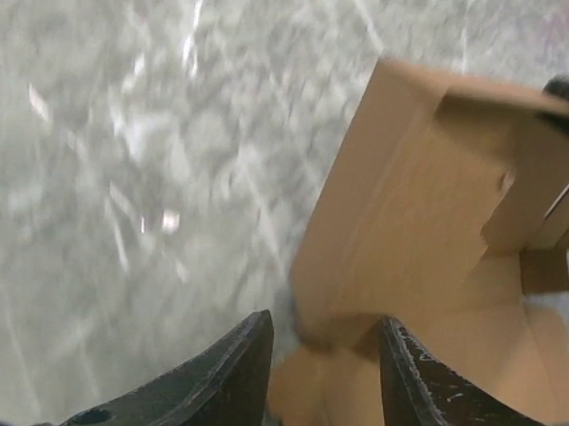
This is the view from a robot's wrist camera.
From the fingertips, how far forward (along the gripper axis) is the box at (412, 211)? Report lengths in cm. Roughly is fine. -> about 2cm
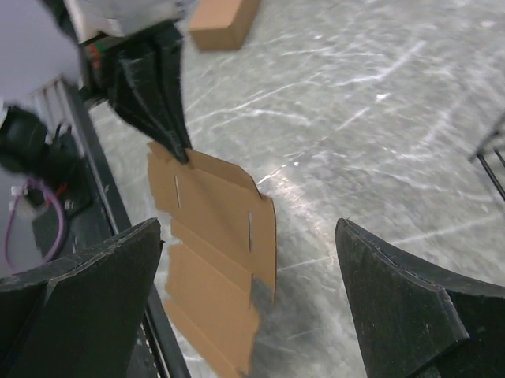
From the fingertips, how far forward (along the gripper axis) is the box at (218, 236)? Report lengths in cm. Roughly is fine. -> about 8cm
